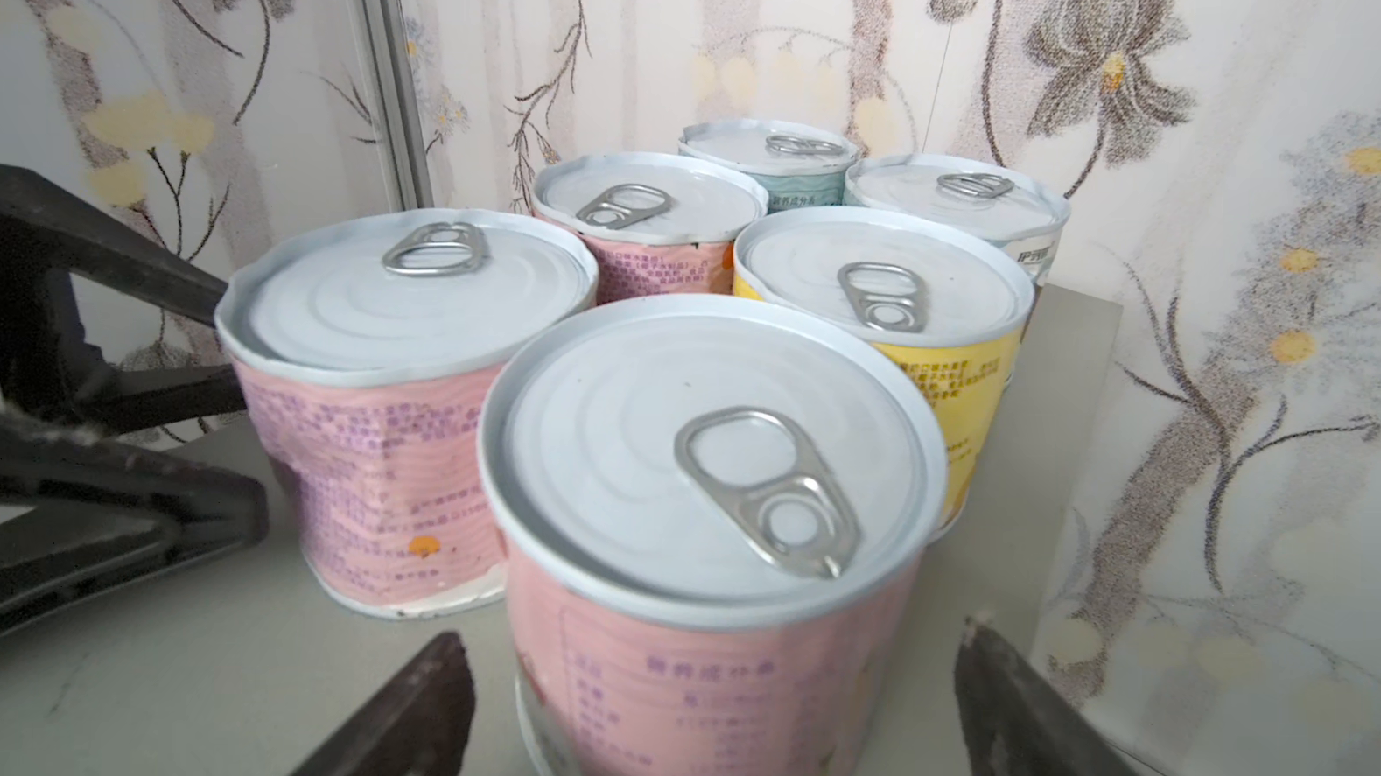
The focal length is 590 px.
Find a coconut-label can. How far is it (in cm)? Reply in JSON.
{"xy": [658, 213], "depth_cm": 17.7}
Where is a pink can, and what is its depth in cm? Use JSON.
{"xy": [378, 319], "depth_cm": 12.0}
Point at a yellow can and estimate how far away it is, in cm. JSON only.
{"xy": [892, 276], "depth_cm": 15.2}
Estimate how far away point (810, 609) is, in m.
0.071
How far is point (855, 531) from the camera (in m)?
0.082
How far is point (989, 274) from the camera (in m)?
0.155
